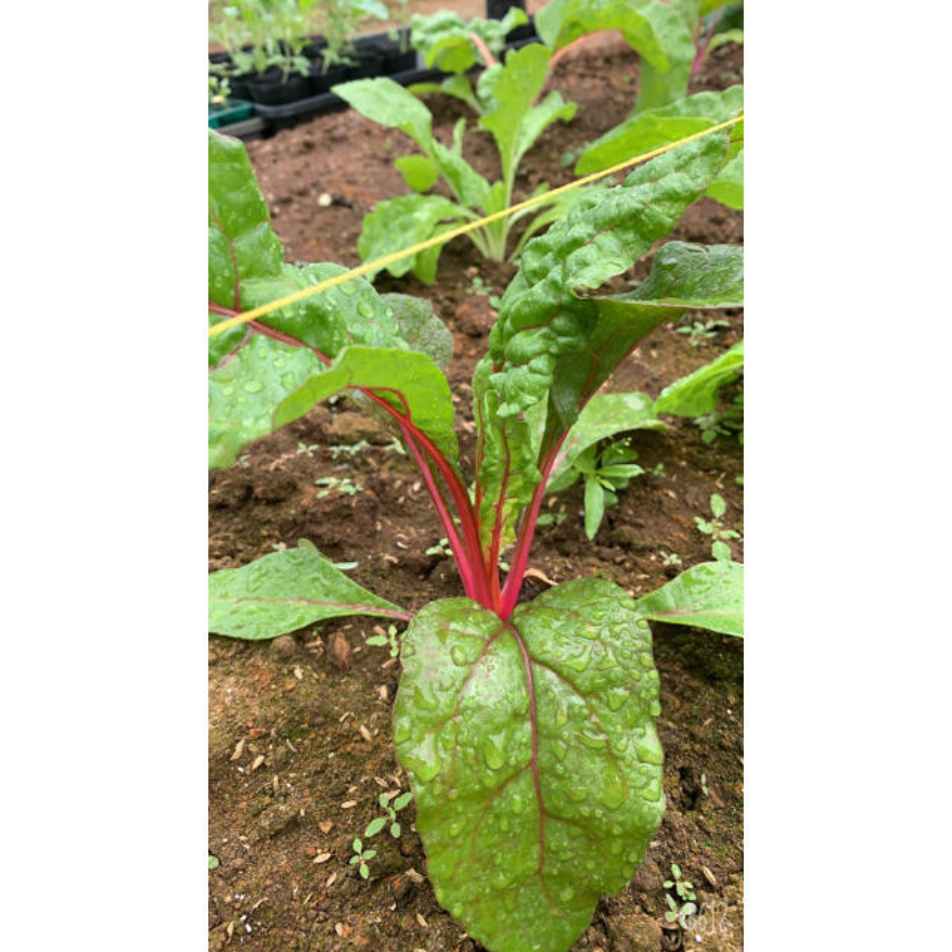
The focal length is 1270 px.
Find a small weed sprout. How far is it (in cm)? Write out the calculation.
Position in the image: (717, 530)
Edges: (711, 496), (723, 561)
Apparent size = √((723 - 711)² + (561 - 496)²) = 66 px
True size ≈ 4.0 cm
Depth = focal length · true size / apparent size = 1270 · 4.0 / 66 = 77.0 cm
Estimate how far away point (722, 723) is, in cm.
66.7
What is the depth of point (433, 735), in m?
0.561
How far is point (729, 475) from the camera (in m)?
0.810
